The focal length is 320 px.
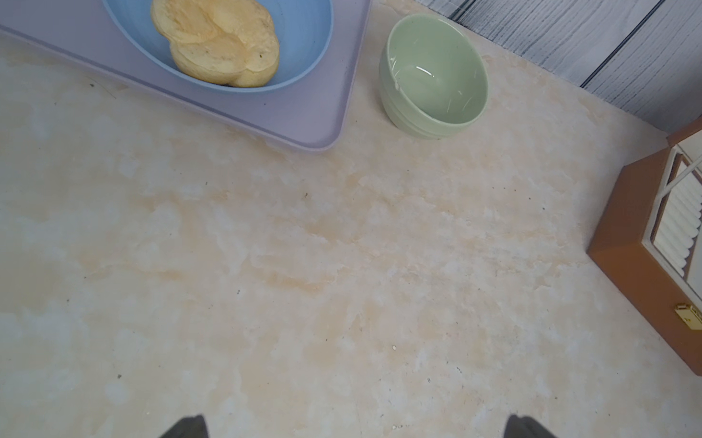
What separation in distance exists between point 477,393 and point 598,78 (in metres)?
0.473

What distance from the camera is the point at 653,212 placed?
0.384 m

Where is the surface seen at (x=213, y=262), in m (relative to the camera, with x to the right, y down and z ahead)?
(-0.112, 0.034, 0.258)

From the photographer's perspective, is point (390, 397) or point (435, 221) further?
point (435, 221)

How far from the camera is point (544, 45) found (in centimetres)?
46.9

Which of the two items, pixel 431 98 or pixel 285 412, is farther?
pixel 431 98

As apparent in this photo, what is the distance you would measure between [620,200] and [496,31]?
270 mm

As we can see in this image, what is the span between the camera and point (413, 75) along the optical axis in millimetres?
358

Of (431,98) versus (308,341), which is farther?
(431,98)

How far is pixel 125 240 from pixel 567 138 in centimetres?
53.0

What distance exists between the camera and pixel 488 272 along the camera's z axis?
0.351m

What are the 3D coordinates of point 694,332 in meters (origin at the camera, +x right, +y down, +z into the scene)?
(0.415, 0.129, 0.388)

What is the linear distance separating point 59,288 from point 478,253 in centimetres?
36.9

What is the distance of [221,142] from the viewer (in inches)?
11.30

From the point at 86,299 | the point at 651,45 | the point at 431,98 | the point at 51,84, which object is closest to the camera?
the point at 86,299

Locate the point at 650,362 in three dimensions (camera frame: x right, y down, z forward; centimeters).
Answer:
(37.5, 16.9, 39.9)

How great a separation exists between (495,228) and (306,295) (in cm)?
23.0

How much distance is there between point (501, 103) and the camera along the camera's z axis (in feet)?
1.409

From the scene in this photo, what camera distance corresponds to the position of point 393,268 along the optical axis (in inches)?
12.31

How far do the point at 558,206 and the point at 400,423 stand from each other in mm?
319

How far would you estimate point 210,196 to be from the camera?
27.1cm

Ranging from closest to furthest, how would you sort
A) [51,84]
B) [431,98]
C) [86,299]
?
[86,299] < [51,84] < [431,98]

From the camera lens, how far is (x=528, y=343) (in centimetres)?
34.4
